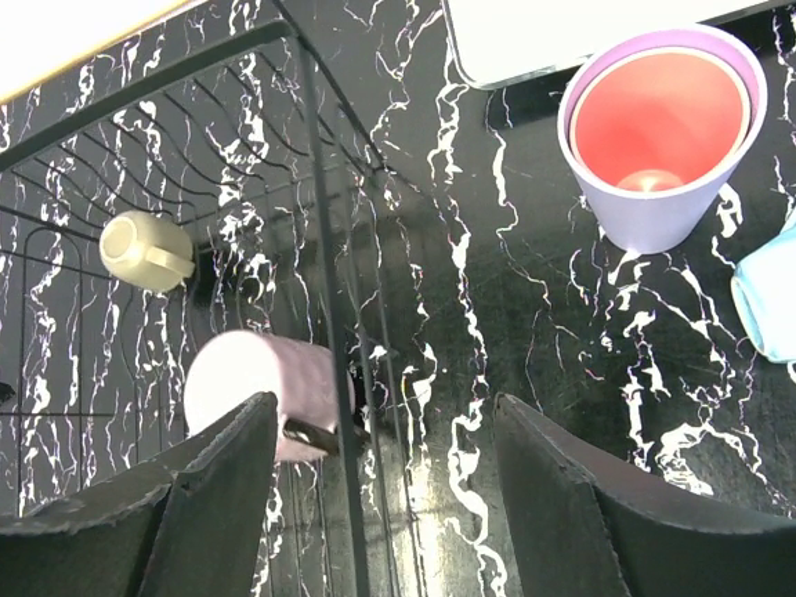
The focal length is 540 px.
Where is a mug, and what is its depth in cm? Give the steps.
Pixel: (147, 249)
Opposite edges: (101, 234), (193, 268)
Span in the image = sqrt((193 - 101)^2 + (268 - 234)^2) = 98 px
True span ≈ 8.2 cm
Depth = focal length * true span / span in the image = 540 * 8.2 / 98 = 45.2 cm
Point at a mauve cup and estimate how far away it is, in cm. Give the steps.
Pixel: (644, 221)
Opposite edges: (576, 73), (727, 177)
Span in the image = sqrt((727 - 576)^2 + (177 - 73)^2) = 183 px
True span ≈ 8.9 cm
Depth = focal length * true span / span in the image = 540 * 8.9 / 183 = 26.3 cm
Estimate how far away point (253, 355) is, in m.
0.335
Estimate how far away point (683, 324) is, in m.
0.344
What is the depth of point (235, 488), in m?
0.111
